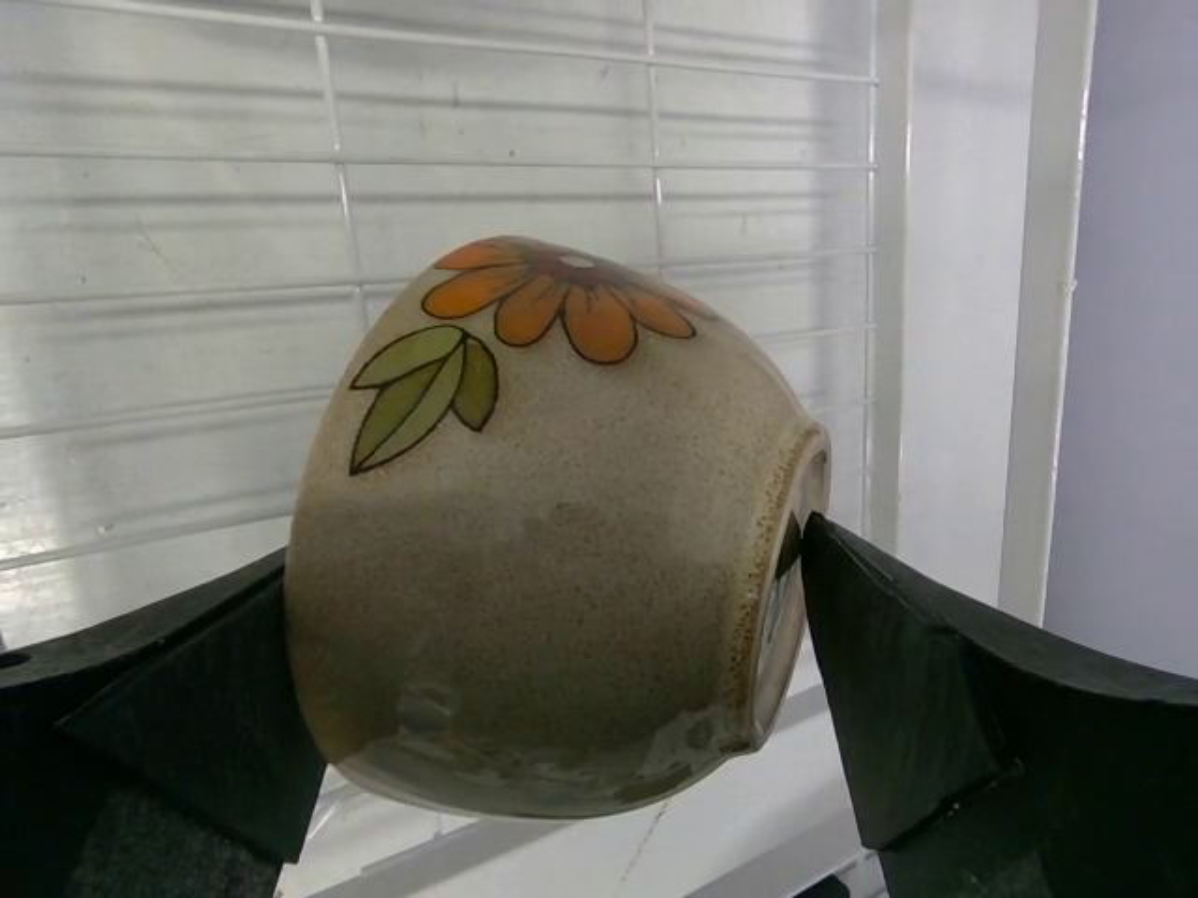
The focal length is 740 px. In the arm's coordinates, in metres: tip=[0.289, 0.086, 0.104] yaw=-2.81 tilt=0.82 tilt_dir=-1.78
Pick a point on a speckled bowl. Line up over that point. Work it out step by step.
Speckled bowl: pixel (568, 476)
Where the gripper would land: (588, 536)
Offset right in the picture ≈ -0.022 m
Offset up in the picture ≈ 0.023 m
Picture right, in the arm's axes = (cos(yaw), sin(yaw)) = (cos(-2.81), sin(-2.81)) = (-0.946, -0.326)
Picture up, in the arm's axes = (-sin(yaw), cos(yaw)) = (0.326, -0.946)
Move = offset right · picture right + offset up · picture up = -0.022 · (-0.946, -0.326) + 0.023 · (0.326, -0.946) = (0.028, -0.015) m
Target = tip + move = (0.289, 0.086) + (0.028, -0.015) = (0.317, 0.071) m
Distance to move = √(0.028² + (-0.015)²) = 0.032 m
Lined up before the move (within 0.02 m)? 0.032 ≥ 0.02, so no
